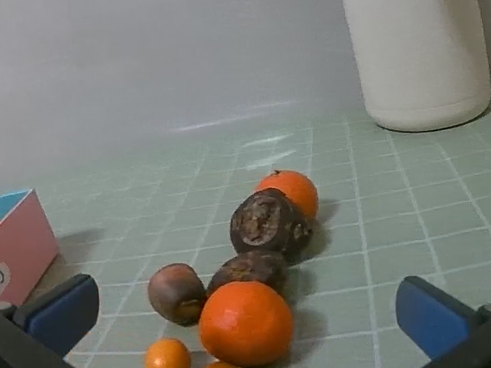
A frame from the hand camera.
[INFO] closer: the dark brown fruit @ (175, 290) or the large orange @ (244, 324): The large orange.
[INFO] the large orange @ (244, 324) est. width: 3.8 centimetres.
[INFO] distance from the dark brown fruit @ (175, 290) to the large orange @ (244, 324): 5.9 centimetres.
